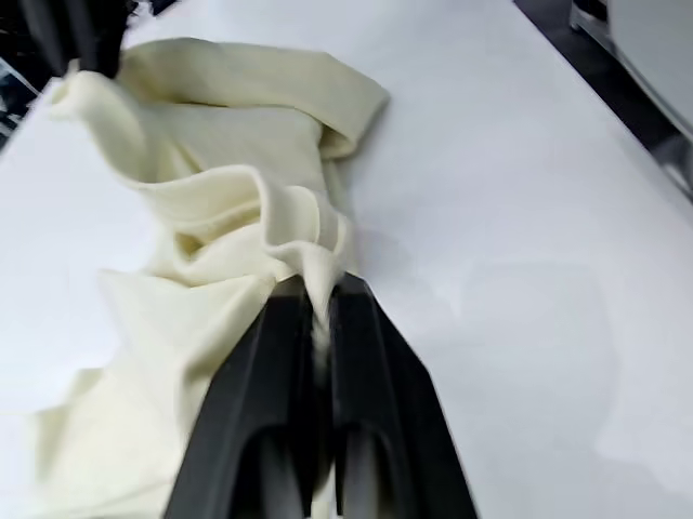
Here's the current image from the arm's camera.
Query: Along the optical axis, what's the offset from the spot at x=362, y=344 to the spot at x=401, y=240 (cm)? Round it.
Result: 12
Query: Along the optical axis, what's the offset from the spot at x=554, y=402 to the spot at x=93, y=492 (cm)? Round it.
Result: 4
Query: Along the optical axis, what's the offset from the spot at x=327, y=322 to the spot at x=530, y=376 (cm)? Round it.
Result: 5
Query: Determine whether the spot at x=93, y=27 is positioned at a distance of less than 20 cm from the camera.
Result: Yes
Query: What is the true 3D distance from the spot at x=530, y=376 to the spot at x=93, y=492 (cm)? Round it.
Result: 20
